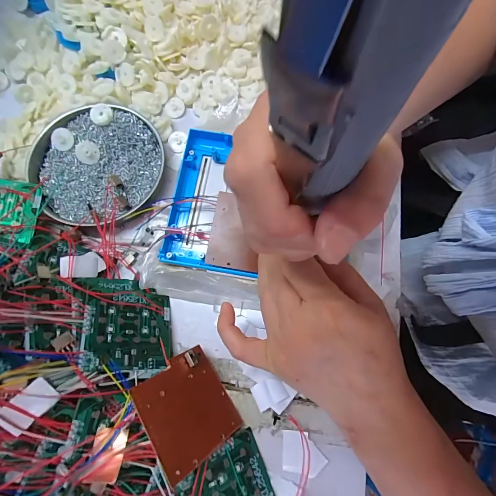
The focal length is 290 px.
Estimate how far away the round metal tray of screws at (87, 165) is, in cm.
30.8
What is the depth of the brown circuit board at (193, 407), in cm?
22.6
